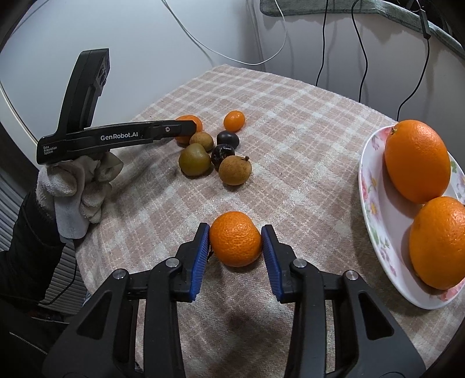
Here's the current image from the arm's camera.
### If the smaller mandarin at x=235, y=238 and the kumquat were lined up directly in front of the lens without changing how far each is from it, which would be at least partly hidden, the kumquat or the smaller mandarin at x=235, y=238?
the kumquat

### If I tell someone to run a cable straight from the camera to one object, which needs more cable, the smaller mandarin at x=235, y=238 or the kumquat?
the kumquat

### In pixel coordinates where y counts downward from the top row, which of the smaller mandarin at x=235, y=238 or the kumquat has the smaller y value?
the kumquat

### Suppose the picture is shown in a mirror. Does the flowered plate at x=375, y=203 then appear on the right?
no

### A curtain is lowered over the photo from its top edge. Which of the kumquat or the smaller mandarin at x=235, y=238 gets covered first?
the kumquat

